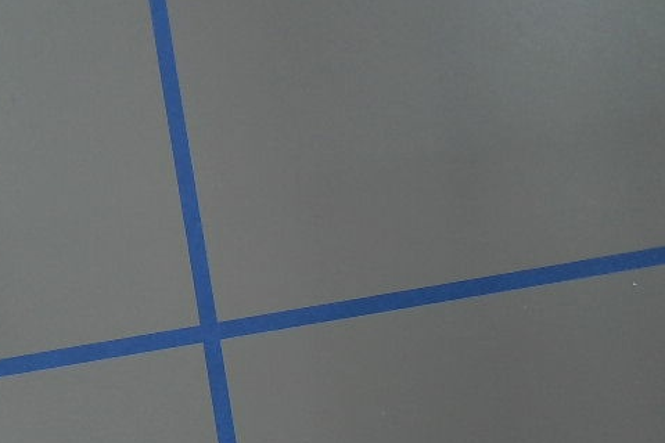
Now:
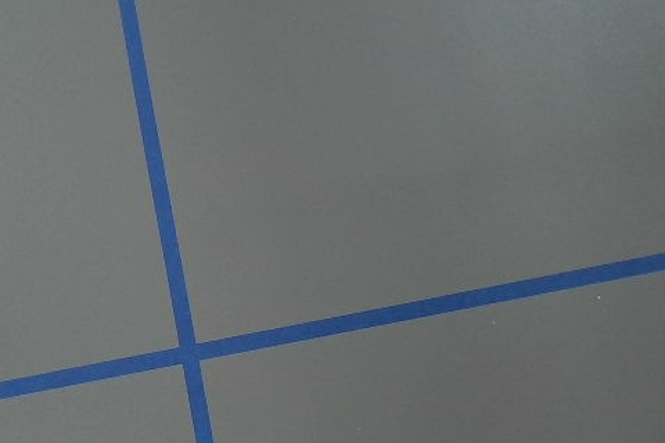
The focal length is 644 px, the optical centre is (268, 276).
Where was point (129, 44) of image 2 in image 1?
[154, 10]
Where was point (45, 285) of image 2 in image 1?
[62, 258]
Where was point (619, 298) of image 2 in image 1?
[655, 286]
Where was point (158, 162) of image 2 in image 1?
[182, 134]
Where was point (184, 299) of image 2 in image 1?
[206, 276]
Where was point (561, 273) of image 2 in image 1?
[596, 258]
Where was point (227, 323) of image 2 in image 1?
[250, 302]
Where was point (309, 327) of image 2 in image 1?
[334, 308]
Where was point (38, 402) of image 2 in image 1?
[53, 378]
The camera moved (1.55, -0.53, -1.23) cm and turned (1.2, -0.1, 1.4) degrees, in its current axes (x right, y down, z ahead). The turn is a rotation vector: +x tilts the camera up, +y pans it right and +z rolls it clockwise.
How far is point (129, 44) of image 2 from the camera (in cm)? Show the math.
In image 1: (154, 10)
Lens distortion: small
With the camera's turn undone = (154, 10) rotated by (-1.2, 0.1, -1.4) degrees = (150, 29)
Shift in x = 150 - 129 = 21 px
Pixels from centre = 150 - 268 = -118 px
Depth = (focal length · move right - pixels from centre · move ahead) / shift = (644 · 1.55 - (-118) · (-1.23)) / 21 = (998.2 - 145.14) / 21 = 853.06 / 21 = 40.6 cm
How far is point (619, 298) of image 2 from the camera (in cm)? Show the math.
In image 1: (655, 286)
Lens distortion: small
With the camera's turn undone = (655, 286) rotated by (-1.2, 0.1, -1.4) degrees = (657, 290)
Shift in x = 657 - 619 = 38 px
Pixels from centre = 657 - 268 = 389 px
Depth = (focal length · move right - pixels from centre · move ahead) / shift = (644 · 1.55 - 389 · (-1.23)) / 38 = (998.2 - (-478.47)) / 38 = 1476.67 / 38 = 38.9 cm
